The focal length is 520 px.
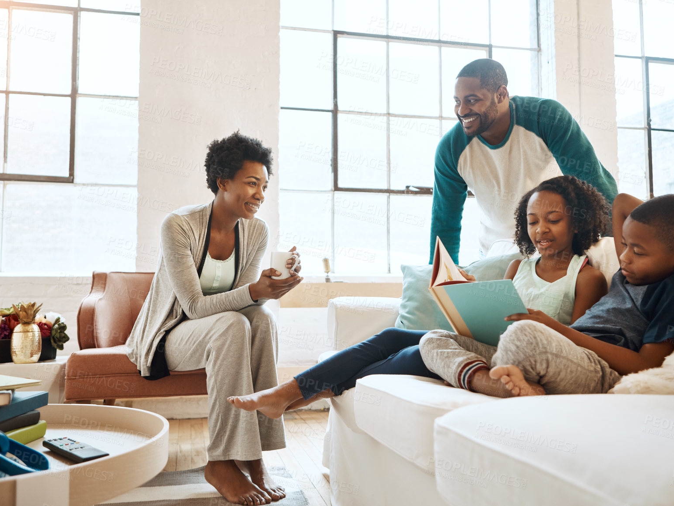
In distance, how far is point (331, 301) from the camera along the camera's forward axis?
83.6 inches

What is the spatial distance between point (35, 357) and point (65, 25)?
230 cm

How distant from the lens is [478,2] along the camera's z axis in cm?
394

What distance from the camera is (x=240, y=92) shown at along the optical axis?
130 inches

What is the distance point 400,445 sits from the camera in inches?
45.0

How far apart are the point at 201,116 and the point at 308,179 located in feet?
2.67

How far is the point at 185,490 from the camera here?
1.77 meters

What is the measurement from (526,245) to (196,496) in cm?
140

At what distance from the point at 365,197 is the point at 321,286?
0.91m

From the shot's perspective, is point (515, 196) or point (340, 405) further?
point (515, 196)

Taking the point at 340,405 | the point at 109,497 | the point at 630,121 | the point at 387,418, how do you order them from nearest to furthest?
the point at 109,497 < the point at 387,418 < the point at 340,405 < the point at 630,121

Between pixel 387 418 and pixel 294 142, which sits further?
pixel 294 142

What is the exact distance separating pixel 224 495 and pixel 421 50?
3294mm

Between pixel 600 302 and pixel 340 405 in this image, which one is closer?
pixel 600 302

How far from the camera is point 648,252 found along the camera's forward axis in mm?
1194

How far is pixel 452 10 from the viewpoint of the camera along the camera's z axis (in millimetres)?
3901

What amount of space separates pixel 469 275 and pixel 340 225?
7.23ft

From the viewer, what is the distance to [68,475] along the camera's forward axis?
0.76m

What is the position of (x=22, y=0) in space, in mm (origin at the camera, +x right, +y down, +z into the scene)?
(-2040, -1636, 3310)

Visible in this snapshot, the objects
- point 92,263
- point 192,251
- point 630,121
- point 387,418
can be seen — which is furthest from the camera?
point 630,121

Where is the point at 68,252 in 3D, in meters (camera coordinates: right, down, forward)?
(-1.71, 0.00, 3.26)

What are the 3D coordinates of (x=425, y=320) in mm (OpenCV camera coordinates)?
(316, 242, 1861)

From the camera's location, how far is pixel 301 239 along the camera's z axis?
139 inches
